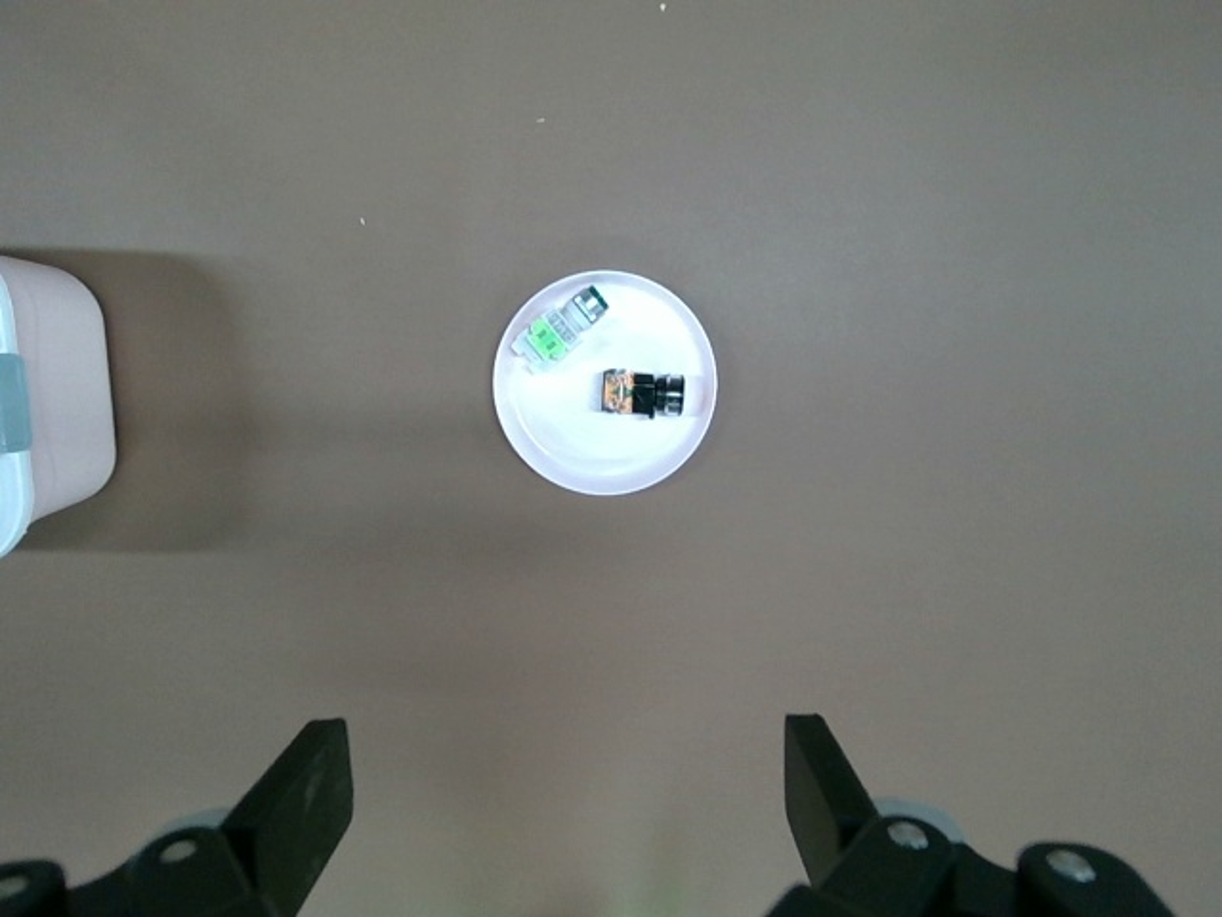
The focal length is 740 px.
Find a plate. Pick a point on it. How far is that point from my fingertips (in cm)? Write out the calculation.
Where the fingertips would meet: at (566, 730), depth ≈ 16.4 cm
Plate: at (587, 449), depth ≈ 63.4 cm
Forward = object depth − fingertip depth = 63.4 − 16.4 = 47.0 cm
Right of the fingertips ≈ -1.3 cm
Down from the fingertips ≈ -7.0 cm
Total distance = √(forward² + right² + down²) = √(47.0² + (-1.3)² + (-7.0)²) = 47.5 cm
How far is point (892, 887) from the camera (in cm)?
9.3
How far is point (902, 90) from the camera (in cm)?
58.4
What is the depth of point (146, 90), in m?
0.587
